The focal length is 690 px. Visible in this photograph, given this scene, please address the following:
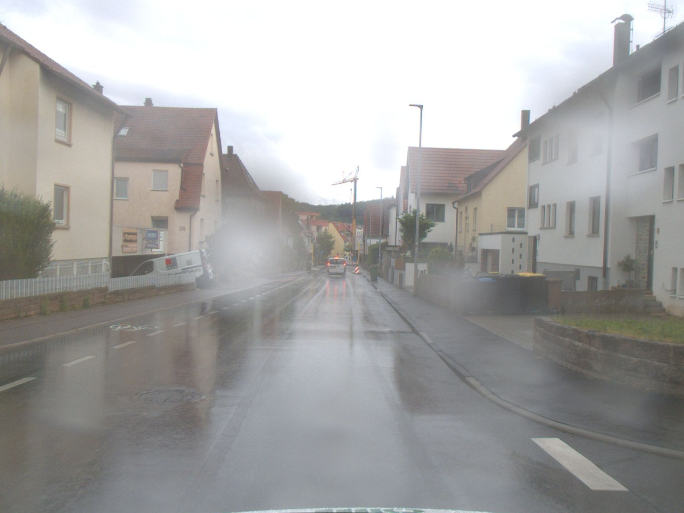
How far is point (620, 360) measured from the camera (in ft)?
26.8

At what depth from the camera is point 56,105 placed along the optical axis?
75.3 feet

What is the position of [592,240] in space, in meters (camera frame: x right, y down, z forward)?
(8.66, -0.54, 24.00)

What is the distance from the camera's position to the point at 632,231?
72.7 ft

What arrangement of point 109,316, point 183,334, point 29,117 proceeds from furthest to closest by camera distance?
1. point 183,334
2. point 29,117
3. point 109,316

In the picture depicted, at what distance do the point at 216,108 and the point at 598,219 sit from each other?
29.6m

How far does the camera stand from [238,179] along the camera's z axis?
6698cm

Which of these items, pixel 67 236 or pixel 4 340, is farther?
pixel 67 236

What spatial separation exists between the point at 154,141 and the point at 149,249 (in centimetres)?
1210

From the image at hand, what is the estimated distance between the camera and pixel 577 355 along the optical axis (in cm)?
932

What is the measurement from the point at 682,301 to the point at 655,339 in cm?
1218

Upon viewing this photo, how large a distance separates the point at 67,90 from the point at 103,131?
3.61 m

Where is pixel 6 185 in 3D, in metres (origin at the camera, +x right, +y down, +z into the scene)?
(-10.61, -2.13, 21.67)

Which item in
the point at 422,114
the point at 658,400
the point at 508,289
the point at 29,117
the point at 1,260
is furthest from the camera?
the point at 422,114

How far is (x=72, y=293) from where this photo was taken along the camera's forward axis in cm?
1768

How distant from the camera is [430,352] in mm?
11940

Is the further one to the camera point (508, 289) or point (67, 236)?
point (67, 236)

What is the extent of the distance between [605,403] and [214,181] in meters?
42.6

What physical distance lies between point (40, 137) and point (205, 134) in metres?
23.1

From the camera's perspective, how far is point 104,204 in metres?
27.7

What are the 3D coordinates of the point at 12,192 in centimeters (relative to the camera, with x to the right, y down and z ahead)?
(-975, -181, 2030)

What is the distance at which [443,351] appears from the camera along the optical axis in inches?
472

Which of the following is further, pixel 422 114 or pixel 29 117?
pixel 422 114
